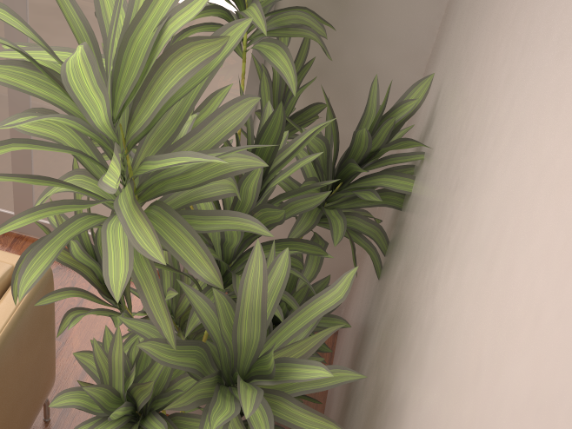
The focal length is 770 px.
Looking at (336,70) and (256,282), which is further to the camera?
(336,70)

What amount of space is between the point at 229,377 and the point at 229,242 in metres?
0.53

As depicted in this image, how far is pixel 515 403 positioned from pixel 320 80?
233 centimetres

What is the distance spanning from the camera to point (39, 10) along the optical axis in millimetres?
3113

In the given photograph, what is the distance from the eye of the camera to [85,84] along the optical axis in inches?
50.5

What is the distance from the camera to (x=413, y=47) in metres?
2.96

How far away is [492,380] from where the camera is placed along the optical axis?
3.29 ft

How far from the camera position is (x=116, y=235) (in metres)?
1.48

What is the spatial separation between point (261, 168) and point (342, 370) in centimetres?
53

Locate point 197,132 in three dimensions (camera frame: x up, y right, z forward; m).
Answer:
(0.17, -0.18, 1.59)

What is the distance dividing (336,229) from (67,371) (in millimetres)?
1480

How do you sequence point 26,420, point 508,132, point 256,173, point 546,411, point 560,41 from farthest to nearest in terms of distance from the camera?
point 26,420 > point 256,173 > point 508,132 > point 560,41 > point 546,411

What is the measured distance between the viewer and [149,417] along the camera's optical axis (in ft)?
6.05

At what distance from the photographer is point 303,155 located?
2.54m

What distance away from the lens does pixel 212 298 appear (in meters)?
2.04

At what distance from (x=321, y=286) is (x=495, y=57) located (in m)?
1.23

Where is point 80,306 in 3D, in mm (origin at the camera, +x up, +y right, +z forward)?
(-420, -948, 3465)

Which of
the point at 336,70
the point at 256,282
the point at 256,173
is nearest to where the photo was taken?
the point at 256,282

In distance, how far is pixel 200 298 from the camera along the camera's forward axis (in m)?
1.57

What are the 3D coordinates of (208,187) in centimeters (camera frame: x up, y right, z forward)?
(6, -18, 174)

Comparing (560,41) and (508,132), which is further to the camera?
(508,132)

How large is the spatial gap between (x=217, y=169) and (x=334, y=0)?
4.99ft
